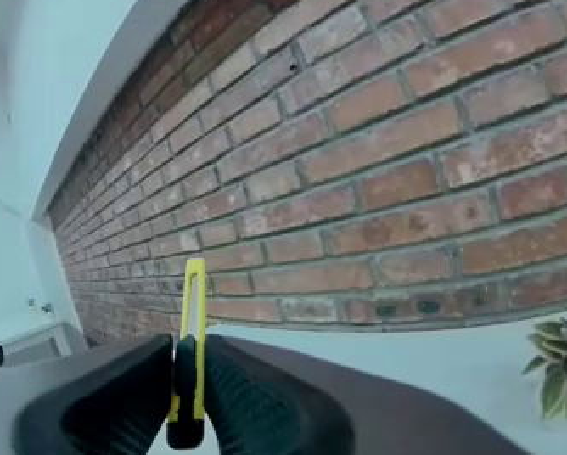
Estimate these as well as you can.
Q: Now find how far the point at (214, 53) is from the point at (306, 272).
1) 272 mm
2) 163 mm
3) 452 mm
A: 3
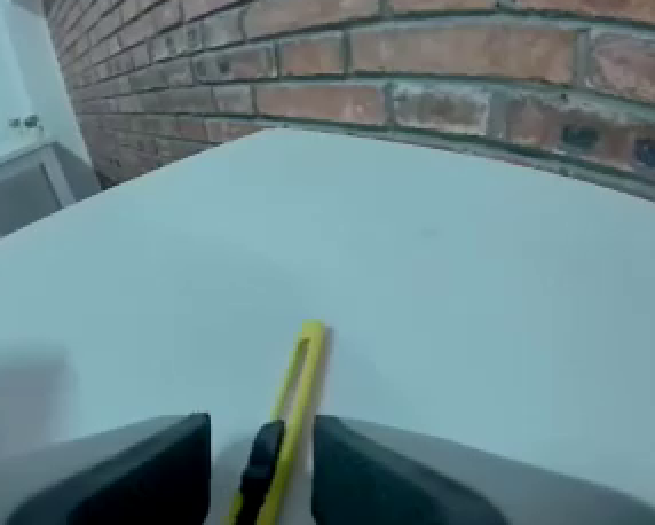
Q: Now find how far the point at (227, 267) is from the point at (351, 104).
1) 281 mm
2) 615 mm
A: 1
